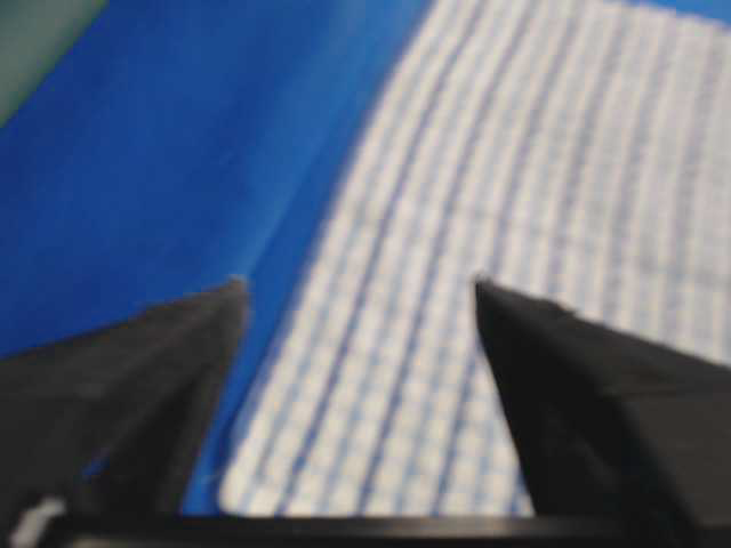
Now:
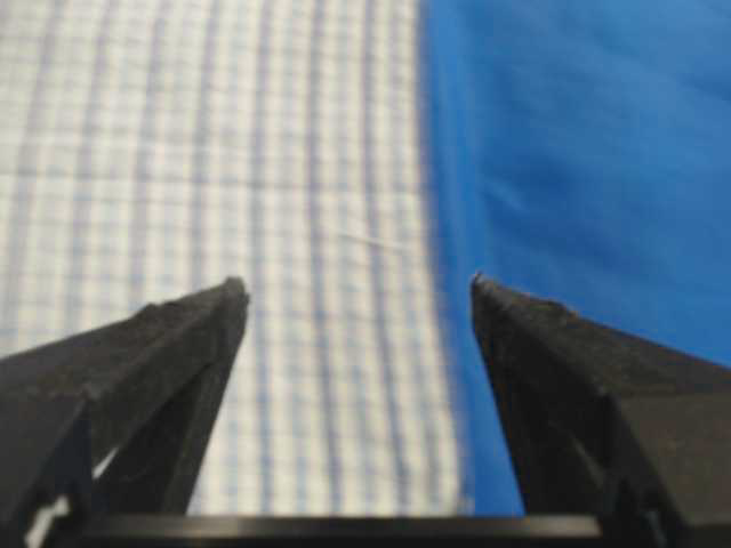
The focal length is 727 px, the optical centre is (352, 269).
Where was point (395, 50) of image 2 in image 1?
out of view
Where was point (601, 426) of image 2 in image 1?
on the gripper
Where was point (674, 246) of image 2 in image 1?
out of view
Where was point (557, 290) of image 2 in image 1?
out of view
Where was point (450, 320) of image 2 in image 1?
out of view
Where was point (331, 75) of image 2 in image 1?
out of view
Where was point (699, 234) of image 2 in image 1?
out of view
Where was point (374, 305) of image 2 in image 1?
out of view
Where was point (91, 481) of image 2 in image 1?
on the gripper
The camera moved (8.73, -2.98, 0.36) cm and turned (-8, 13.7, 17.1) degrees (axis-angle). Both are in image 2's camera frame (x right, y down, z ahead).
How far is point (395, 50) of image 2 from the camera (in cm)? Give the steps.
In image 1: out of view, so can't triangulate
Depth by eye ≈ 38.1 cm
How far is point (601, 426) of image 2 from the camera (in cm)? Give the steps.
In image 1: it moves with the camera, so can't triangulate
Depth by eye ≈ 9.4 cm
